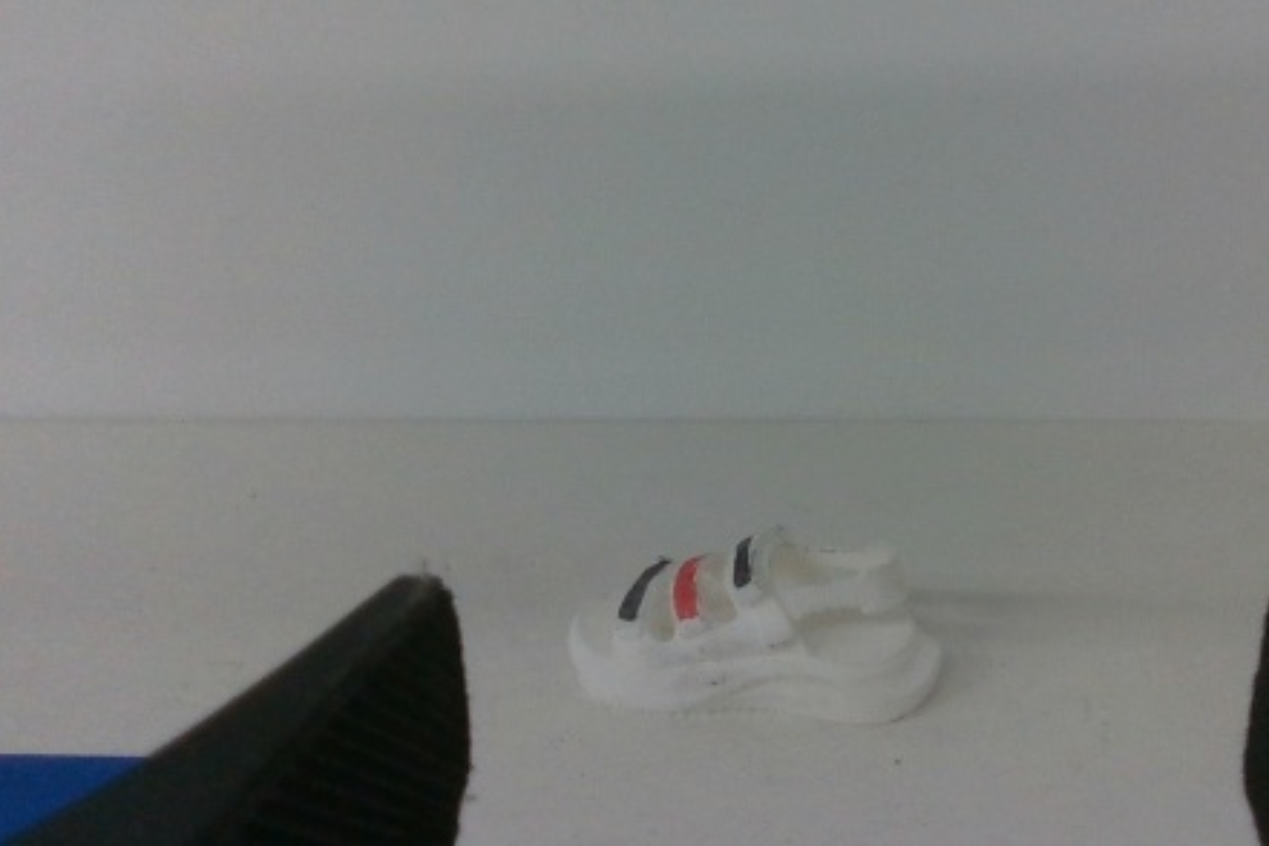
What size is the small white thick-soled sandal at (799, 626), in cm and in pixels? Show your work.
Real size ≈ 12.3 cm
Endpoints: (581, 613), (928, 634)
Size in pixels = √((928 - 581)² + (634 - 613)²) = 348 px
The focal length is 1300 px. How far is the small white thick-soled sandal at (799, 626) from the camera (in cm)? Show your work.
Distance = focal length · real size / size in pixels = 1300 · 12.3 / 348 = 45.9 cm
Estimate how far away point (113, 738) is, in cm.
44.5
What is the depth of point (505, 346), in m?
0.680
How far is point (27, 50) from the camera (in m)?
0.638
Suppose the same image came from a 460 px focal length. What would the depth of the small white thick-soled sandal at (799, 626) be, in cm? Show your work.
Distance = focal length · real size / size in pixels = 460 · 12.3 / 348 = 16.3 cm
